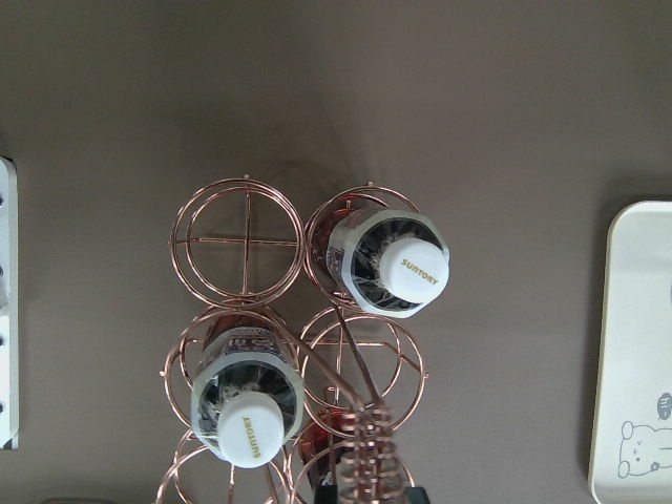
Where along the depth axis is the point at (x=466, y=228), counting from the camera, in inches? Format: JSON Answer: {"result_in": 17.7}
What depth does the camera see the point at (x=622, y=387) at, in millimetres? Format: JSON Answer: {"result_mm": 475}
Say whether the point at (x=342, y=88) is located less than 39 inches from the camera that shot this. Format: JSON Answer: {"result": true}
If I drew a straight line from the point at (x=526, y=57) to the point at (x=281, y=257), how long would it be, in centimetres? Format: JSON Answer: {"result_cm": 28.3}
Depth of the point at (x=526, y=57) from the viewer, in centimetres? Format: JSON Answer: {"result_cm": 43.6}
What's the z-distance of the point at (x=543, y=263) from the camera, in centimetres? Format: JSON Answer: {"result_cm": 45.7}
